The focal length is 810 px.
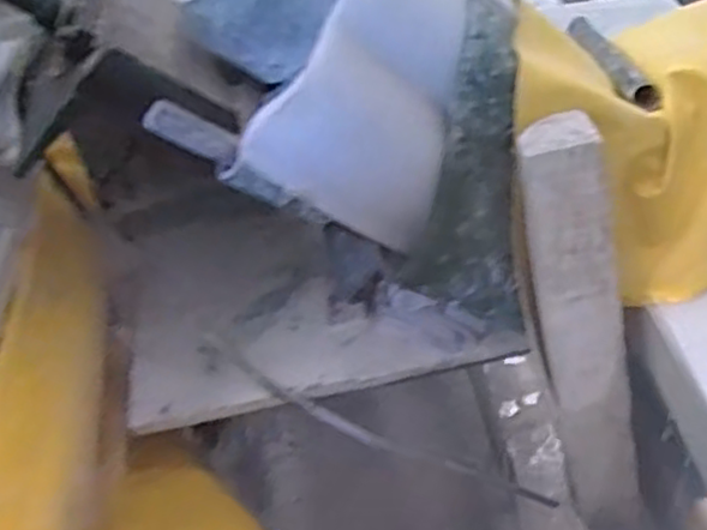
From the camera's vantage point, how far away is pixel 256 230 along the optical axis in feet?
3.112

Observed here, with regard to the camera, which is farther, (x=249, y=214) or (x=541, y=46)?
(x=249, y=214)

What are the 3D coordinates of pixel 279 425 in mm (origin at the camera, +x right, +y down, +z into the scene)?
(-132, 308, 1658)

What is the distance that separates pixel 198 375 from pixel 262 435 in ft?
2.870

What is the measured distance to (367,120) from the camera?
1.936ft

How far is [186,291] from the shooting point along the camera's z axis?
86.7cm

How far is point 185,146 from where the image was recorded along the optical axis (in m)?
0.614

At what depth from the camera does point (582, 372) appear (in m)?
0.721

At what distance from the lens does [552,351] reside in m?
0.717

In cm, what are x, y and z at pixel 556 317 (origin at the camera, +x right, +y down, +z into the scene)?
(17.7, 4.7, 69.7)

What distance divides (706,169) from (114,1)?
1.648 feet

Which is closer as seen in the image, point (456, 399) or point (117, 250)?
point (117, 250)

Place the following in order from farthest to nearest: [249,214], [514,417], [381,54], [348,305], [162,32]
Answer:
[514,417] > [249,214] > [348,305] > [162,32] > [381,54]

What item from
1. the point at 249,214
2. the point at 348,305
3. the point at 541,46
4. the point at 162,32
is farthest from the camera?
the point at 249,214

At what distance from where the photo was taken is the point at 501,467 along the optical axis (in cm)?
134.3

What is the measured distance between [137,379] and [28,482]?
0.521ft

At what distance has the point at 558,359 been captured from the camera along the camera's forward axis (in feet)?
2.361

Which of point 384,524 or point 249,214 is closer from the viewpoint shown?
point 249,214

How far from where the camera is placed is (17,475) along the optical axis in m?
0.686

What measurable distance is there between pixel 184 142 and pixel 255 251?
1.108ft

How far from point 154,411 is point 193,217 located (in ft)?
0.766

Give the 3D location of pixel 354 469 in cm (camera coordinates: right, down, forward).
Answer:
(1.0, 37.6, 155.0)

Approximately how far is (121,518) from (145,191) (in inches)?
13.07
